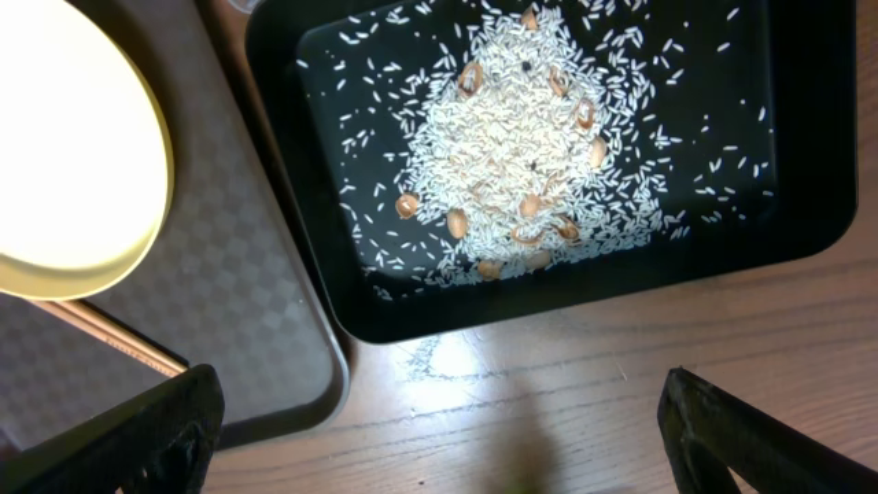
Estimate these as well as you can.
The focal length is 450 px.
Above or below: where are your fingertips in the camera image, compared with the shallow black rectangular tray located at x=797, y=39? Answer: below
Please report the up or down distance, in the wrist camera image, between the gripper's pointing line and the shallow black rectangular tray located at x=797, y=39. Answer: up by 73mm
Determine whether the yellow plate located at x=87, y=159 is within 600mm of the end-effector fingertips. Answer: yes
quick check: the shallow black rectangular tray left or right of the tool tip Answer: right
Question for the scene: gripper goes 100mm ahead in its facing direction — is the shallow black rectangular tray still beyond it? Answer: yes
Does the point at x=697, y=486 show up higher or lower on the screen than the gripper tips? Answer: lower
